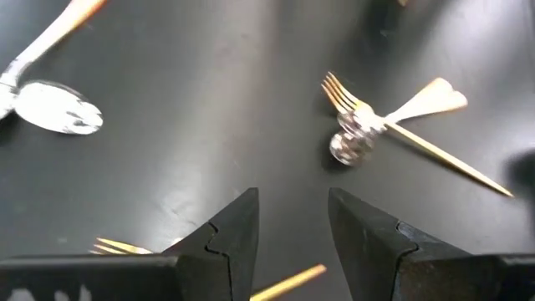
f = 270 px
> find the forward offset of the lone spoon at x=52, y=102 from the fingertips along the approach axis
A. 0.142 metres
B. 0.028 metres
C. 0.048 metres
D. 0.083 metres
A.
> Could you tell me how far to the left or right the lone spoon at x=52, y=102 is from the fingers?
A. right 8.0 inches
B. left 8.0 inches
B.
